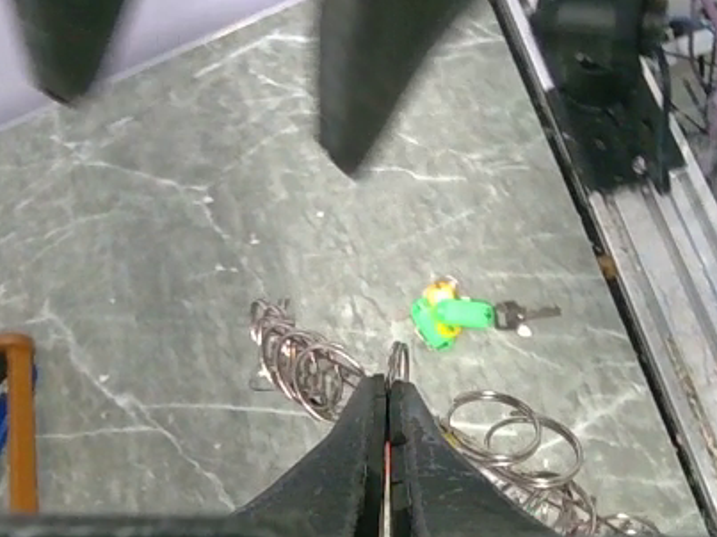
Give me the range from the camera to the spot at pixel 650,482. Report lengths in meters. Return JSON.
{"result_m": 0.473}

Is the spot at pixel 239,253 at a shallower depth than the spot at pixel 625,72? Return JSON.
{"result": false}

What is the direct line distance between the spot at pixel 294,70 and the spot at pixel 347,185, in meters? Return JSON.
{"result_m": 0.155}

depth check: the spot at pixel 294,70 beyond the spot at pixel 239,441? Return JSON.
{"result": true}

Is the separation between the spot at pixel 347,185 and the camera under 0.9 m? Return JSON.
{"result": true}

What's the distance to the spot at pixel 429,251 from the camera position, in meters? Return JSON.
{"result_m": 0.596}

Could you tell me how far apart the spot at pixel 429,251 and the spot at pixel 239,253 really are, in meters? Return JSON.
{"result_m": 0.182}

